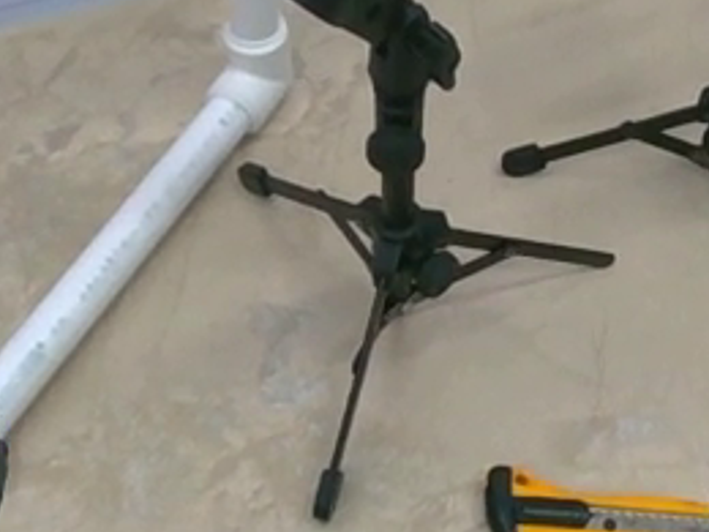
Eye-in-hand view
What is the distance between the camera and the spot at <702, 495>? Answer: 50.5 cm from the camera.
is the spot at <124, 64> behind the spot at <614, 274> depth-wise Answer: Yep
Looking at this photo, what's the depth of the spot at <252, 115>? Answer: Depth: 61.7 cm.
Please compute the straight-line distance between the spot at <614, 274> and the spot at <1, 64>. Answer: It's about 36.1 cm.
